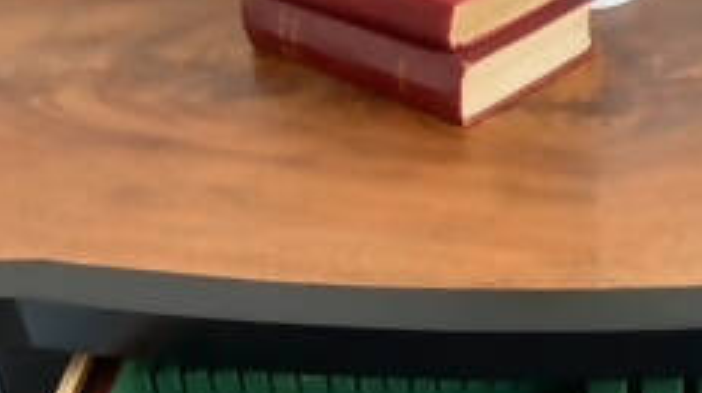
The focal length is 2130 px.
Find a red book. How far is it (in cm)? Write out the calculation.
Location: (427, 64)
Edges: (253, 43), (589, 49)
Apparent size = sqrt((589 - 253)^2 + (49 - 43)^2) = 336 px
Real size: about 21.4 cm
Distance = focal length * real size / apparent size = 2130 * 21.4 / 336 = 135.7 cm
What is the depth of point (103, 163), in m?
1.324
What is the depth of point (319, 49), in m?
1.383
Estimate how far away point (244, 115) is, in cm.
135.9
